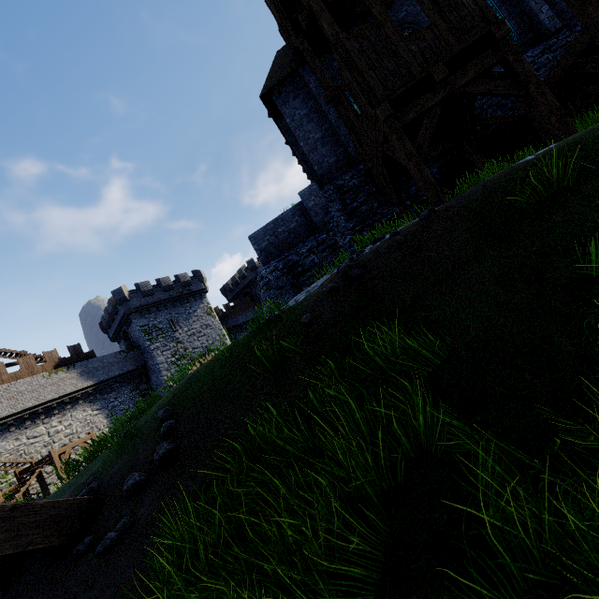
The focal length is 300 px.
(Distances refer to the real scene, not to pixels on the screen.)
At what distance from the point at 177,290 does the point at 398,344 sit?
3939 cm

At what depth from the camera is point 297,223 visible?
1473cm

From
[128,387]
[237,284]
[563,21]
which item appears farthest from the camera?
[237,284]

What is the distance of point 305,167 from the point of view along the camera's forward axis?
17250 mm

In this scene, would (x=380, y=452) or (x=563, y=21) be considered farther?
(x=563, y=21)

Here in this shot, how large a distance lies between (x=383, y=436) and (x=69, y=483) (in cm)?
700

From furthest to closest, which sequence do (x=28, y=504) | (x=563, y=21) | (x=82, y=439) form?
(x=82, y=439), (x=563, y=21), (x=28, y=504)

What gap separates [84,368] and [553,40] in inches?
1591

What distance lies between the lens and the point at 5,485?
22688mm

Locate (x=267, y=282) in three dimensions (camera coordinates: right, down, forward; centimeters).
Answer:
(-151, -81, 1396)

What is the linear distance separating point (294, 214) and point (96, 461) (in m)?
12.1

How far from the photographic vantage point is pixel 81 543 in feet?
12.0

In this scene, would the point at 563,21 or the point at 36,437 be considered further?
the point at 36,437

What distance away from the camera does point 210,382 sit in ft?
17.3

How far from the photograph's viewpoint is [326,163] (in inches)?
596

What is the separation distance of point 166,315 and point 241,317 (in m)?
12.5

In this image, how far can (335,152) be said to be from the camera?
591 inches

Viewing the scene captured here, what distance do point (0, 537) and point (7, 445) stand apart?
29794mm

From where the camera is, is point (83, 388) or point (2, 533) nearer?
point (2, 533)

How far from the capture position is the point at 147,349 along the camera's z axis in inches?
1352

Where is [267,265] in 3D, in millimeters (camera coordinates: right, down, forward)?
(-1567, -1658, 14539)

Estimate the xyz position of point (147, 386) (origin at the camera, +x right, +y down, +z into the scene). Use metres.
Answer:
(-17.44, 9.93, 34.34)

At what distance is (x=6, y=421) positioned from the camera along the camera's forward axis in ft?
78.9
